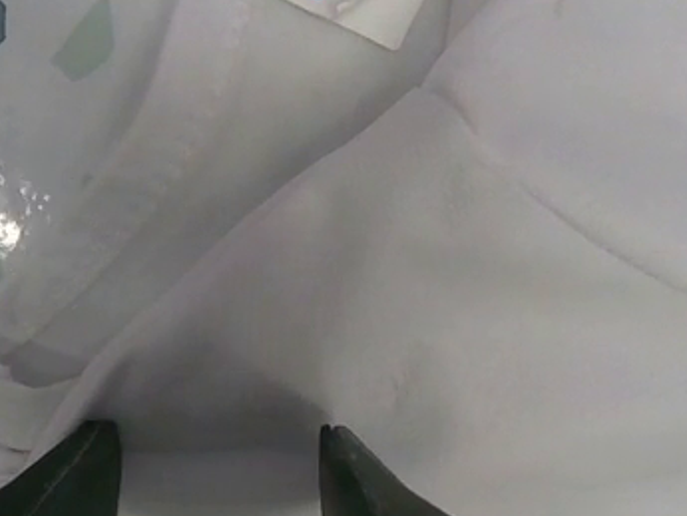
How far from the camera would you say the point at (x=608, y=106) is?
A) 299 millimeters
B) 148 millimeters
B
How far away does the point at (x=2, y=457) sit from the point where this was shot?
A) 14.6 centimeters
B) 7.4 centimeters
A
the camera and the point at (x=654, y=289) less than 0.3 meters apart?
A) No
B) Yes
B
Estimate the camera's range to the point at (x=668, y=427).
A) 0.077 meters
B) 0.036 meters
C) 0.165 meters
C
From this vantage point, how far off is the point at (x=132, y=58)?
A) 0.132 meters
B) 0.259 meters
A
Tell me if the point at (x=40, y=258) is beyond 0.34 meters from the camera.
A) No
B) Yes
A
